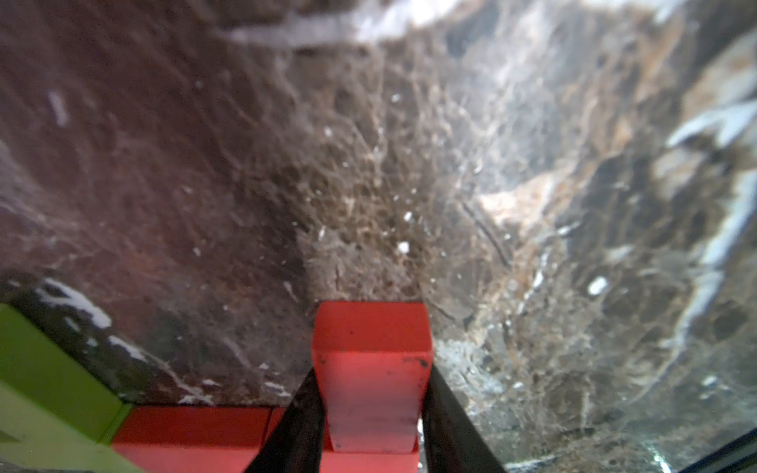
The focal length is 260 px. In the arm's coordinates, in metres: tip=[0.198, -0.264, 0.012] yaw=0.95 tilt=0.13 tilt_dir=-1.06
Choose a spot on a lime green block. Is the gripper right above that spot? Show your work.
Lime green block: pixel (61, 414)
Going straight down, the gripper lands at: (372, 379)
Offset right in the picture ≈ -0.108 m
Offset up in the picture ≈ -0.004 m
Picture right, in the arm's axes = (cos(yaw), sin(yaw)) = (cos(0.95), sin(0.95)) = (0.582, 0.813)
Picture up, in the arm's axes = (-sin(yaw), cos(yaw)) = (-0.813, 0.582)
Move = offset right · picture right + offset up · picture up = -0.108 · (0.582, 0.813) + (-0.004) · (-0.813, 0.582) = (-0.060, -0.090) m
Goal = tip + move = (0.198, -0.264) + (-0.060, -0.090) = (0.138, -0.354) m
Length of the move = √((-0.060)² + (-0.090)²) = 0.108 m
Lined up (within 0.02 m)? 0.108 ≥ 0.02, so no
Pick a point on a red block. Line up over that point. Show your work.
Red block: pixel (371, 339)
Going straight down, the gripper lands at: (372, 379)
Offset right in the picture ≈ 0.000 m
Offset up in the picture ≈ 0.037 m
Picture right, in the arm's axes = (cos(yaw), sin(yaw)) = (cos(0.95), sin(0.95)) = (0.582, 0.813)
Picture up, in the arm's axes = (-sin(yaw), cos(yaw)) = (-0.813, 0.582)
Move = offset right · picture right + offset up · picture up = 0.000 · (0.582, 0.813) + 0.037 · (-0.813, 0.582) = (-0.030, 0.022) m
Goal = tip + move = (0.198, -0.264) + (-0.030, 0.022) = (0.168, -0.242) m
Length of the move = √((-0.030)² + 0.022²) = 0.037 m
Lined up before moving (within 0.02 m)? 0.037 ≥ 0.02, so no
